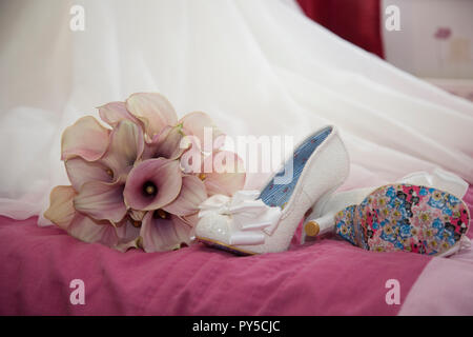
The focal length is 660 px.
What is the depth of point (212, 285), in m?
0.696
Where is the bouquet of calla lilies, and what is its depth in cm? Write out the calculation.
Location: (141, 175)
Edges: (44, 213), (231, 152)
Apparent span = sqrt((231 - 44)^2 + (213 - 152)^2) = 197 px
Physical span ≈ 24.5 cm
Depth = focal length * physical span / apparent span = 660 * 24.5 / 197 = 82.1 cm
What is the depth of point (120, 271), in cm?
72.2
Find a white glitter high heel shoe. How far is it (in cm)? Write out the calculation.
Location: (275, 200)
Edges: (209, 245), (345, 150)
Apparent span = sqrt((345 - 209)^2 + (245 - 150)^2) = 166 px
Physical span ≈ 20.5 cm
Depth = focal length * physical span / apparent span = 660 * 20.5 / 166 = 81.5 cm
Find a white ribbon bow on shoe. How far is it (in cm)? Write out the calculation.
Location: (244, 216)
Edges: (203, 202), (275, 228)
Apparent span = sqrt((275 - 203)^2 + (228 - 202)^2) = 77 px
Physical span ≈ 9.1 cm
Depth = focal length * physical span / apparent span = 660 * 9.1 / 77 = 78.0 cm
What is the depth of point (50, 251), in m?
0.761
